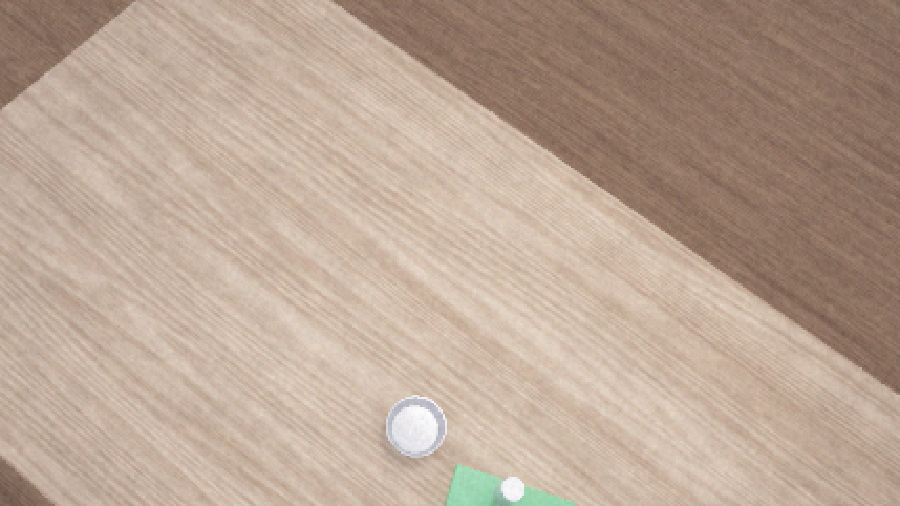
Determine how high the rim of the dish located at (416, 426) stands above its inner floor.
Roughly 18 millimeters.
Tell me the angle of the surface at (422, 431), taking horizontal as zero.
Roughly 1°.
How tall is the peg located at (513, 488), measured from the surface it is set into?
Roughly 58 millimeters.
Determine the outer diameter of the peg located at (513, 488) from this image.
Roughly 26 millimeters.
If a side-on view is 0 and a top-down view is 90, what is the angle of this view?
Roughly 66°.
